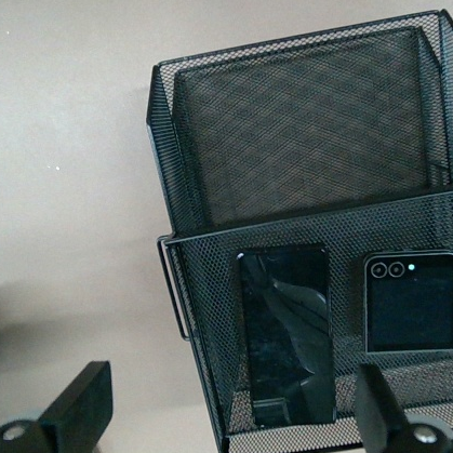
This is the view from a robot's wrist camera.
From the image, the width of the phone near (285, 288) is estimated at 6.7 cm.
